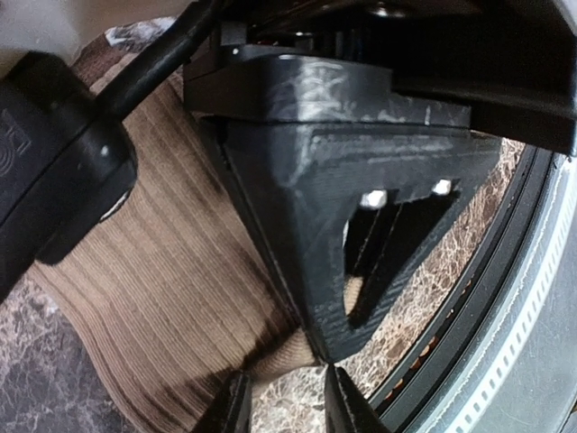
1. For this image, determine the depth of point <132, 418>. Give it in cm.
It's 10cm away.
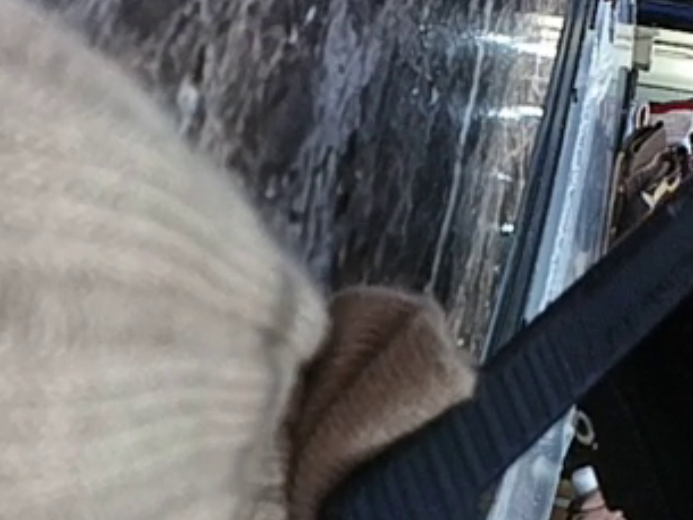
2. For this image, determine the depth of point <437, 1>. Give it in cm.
It's 13cm away.
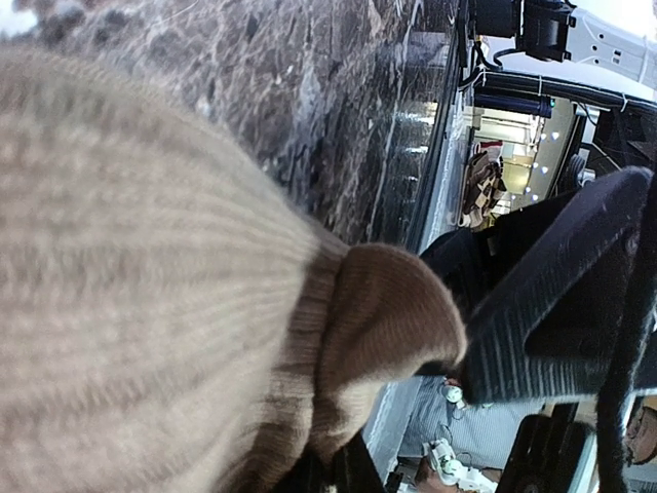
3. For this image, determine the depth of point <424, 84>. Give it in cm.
It's 18cm away.
